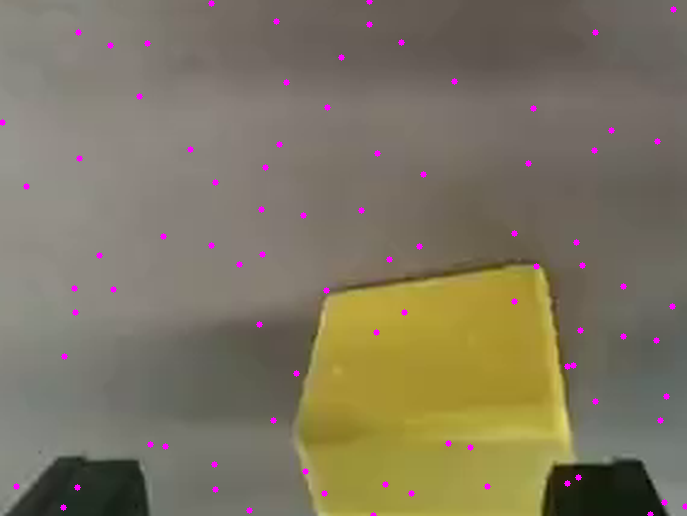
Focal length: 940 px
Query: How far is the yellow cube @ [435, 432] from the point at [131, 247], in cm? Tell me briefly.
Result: Somewhere around 9 centimetres.
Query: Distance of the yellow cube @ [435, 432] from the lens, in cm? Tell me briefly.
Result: 16 centimetres.
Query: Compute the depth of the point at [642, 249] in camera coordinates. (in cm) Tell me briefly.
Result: Close to 20 centimetres.
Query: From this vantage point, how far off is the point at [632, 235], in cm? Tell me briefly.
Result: Roughly 20 centimetres.
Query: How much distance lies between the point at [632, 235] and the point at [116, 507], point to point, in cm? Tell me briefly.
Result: approx 12 centimetres
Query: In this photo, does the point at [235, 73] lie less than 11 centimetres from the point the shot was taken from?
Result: No.
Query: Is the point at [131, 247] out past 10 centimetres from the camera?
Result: Yes.
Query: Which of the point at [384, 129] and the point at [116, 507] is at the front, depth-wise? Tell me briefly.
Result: Going with the point at [116, 507].
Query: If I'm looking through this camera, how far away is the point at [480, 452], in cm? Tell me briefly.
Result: About 16 centimetres.
